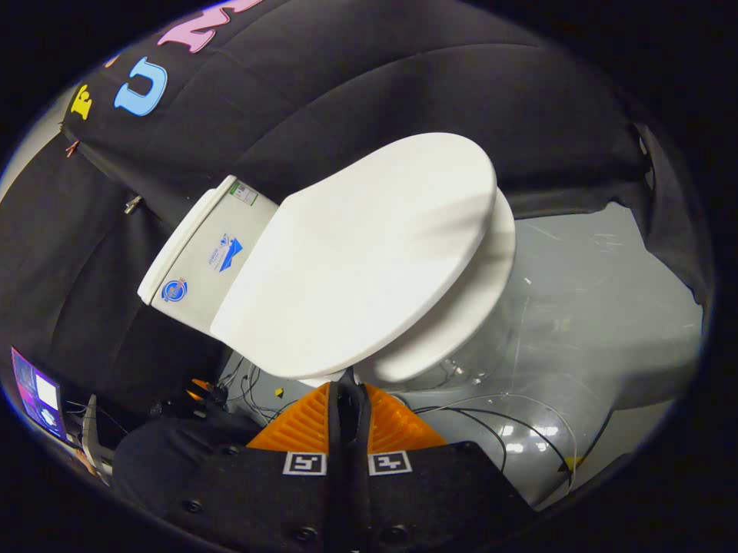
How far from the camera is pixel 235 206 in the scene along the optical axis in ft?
1.493

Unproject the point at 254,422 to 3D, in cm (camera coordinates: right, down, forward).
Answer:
(-43.5, 65.3, 75.3)

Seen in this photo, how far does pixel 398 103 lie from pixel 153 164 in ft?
3.277

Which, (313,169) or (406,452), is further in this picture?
(313,169)

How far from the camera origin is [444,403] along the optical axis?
0.417 metres

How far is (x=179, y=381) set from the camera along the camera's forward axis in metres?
0.918

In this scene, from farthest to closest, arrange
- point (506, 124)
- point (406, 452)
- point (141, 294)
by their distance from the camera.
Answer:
point (506, 124) > point (141, 294) > point (406, 452)

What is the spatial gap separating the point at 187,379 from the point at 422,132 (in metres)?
1.546

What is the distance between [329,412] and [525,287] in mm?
487

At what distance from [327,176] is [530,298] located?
24.57 inches

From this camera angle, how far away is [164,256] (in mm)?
377

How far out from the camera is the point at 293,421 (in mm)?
91

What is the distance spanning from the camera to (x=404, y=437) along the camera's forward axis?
82 millimetres

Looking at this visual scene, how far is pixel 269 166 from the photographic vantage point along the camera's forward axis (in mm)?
657

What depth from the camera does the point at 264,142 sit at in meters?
0.572

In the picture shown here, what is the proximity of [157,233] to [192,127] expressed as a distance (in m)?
0.696

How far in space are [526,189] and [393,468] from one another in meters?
0.709

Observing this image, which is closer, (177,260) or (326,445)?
(326,445)

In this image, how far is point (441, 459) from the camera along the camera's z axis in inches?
2.38

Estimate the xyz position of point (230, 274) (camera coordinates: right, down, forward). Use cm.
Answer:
(-26.1, -0.6, 42.5)

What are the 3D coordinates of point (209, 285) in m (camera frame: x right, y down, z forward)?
(-0.289, 0.016, 0.394)

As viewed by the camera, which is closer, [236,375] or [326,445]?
[326,445]

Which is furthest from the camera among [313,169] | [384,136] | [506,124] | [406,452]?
[313,169]
